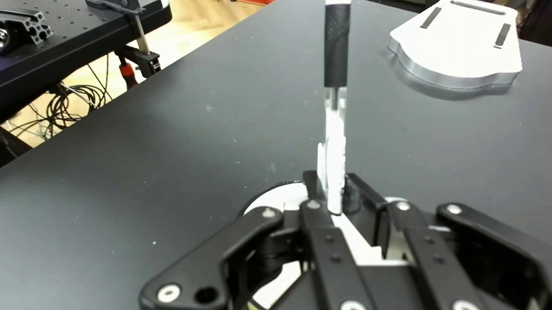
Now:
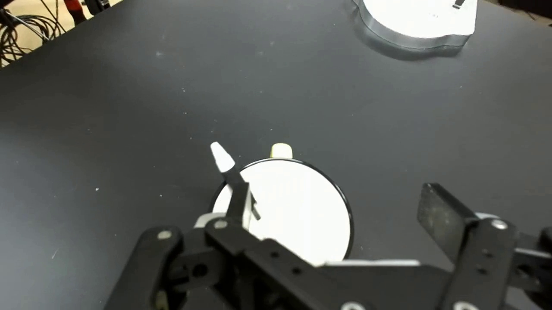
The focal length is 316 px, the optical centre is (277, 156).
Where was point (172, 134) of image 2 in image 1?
[226, 184]
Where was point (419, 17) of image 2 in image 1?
[461, 58]
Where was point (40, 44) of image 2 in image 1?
[87, 109]
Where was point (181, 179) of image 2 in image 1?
hidden
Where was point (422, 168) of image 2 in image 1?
[496, 211]
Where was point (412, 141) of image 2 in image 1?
[479, 182]
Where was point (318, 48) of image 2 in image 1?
[363, 94]
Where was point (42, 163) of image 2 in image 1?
[101, 218]
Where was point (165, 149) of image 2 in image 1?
[220, 199]
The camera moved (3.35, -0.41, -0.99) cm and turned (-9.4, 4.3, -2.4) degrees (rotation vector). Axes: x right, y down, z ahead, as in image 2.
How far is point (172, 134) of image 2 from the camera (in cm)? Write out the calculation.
In image 1: (226, 184)
Lens distortion: small
With the camera's turn undone = (226, 184) rotated by (9.4, -4.3, 2.4) degrees = (201, 129)
Disparity in x = 201 - 172 = 29 px
Pixels from centre = 201 - 277 = -76 px
Depth = (focal length × move right - pixels from centre × move ahead) / disparity = (316 × 3.35 - (-76) × (-0.99)) / 29 = (1058.6 - 75.24) / 29 = 983.36 / 29 = 33.9 cm
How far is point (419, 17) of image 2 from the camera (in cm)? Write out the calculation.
In image 1: (461, 58)
Lens distortion: small
With the camera's turn undone = (461, 58) rotated by (9.4, -4.3, 2.4) degrees = (446, 11)
Disparity in x = 446 - 419 = 27 px
Pixels from centre = 446 - 277 = 169 px
Depth = (focal length × move right - pixels from centre × move ahead) / disparity = (316 × 3.35 - 169 × (-0.99)) / 27 = (1058.6 - (-167.31)) / 27 = 1225.91 / 27 = 45.4 cm
